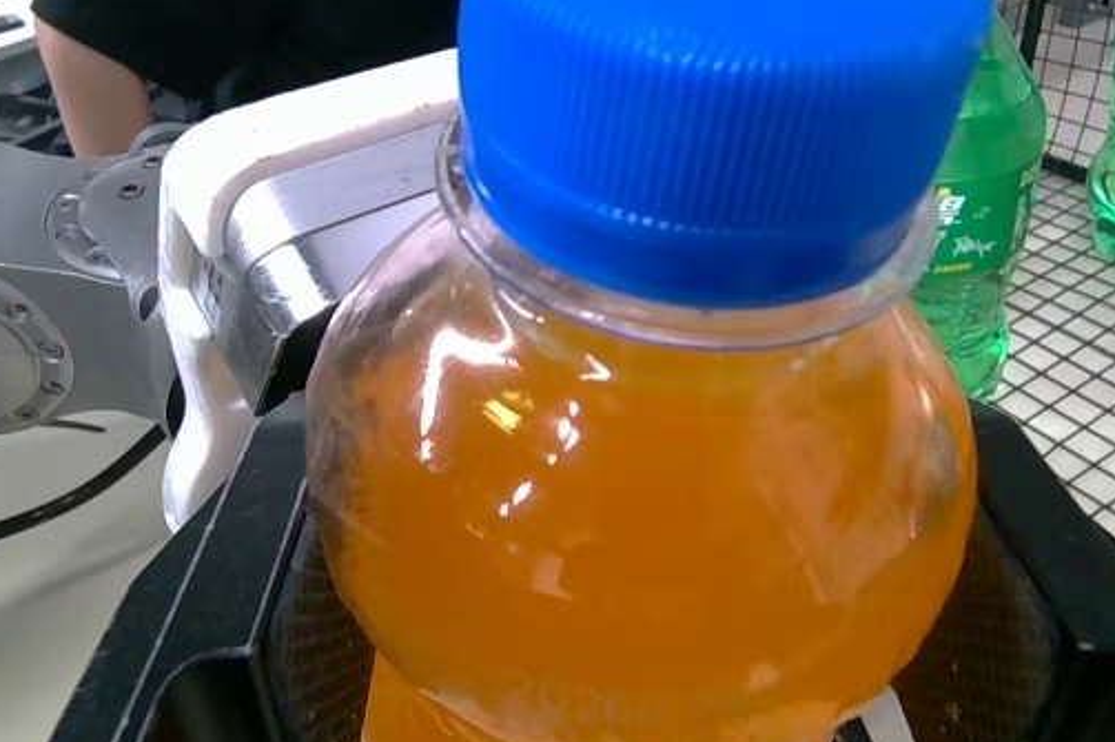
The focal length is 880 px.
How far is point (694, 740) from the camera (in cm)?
6.2
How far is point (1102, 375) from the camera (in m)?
0.299
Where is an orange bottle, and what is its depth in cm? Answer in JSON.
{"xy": [639, 439], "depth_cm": 5.7}
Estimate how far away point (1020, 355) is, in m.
0.314
